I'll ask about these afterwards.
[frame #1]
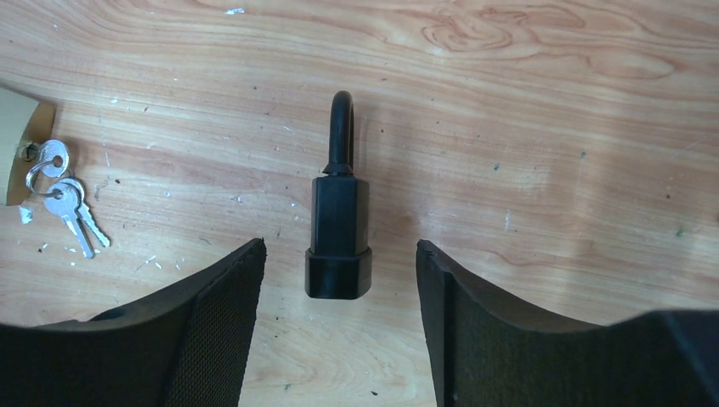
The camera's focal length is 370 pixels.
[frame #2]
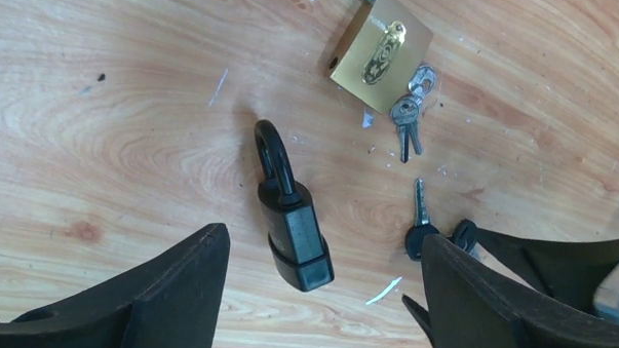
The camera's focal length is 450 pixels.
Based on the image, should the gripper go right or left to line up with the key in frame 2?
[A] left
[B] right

[B]

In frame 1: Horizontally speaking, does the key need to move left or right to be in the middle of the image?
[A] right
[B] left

[A]

